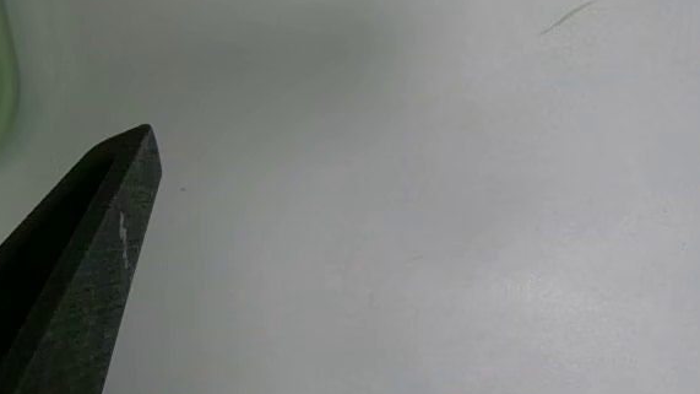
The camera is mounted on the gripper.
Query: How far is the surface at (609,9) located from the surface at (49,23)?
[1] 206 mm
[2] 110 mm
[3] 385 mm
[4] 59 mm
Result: 1
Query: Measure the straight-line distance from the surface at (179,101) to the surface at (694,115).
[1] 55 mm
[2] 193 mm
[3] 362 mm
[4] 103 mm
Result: 2
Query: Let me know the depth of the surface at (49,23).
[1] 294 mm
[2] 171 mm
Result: 1
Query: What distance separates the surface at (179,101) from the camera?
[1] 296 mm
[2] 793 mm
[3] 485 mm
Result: 1
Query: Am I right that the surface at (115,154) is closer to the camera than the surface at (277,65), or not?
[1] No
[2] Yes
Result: 2
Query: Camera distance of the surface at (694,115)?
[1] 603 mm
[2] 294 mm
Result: 2
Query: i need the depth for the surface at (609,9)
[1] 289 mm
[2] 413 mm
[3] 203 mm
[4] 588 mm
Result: 1
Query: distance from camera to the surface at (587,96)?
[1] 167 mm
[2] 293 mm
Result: 2
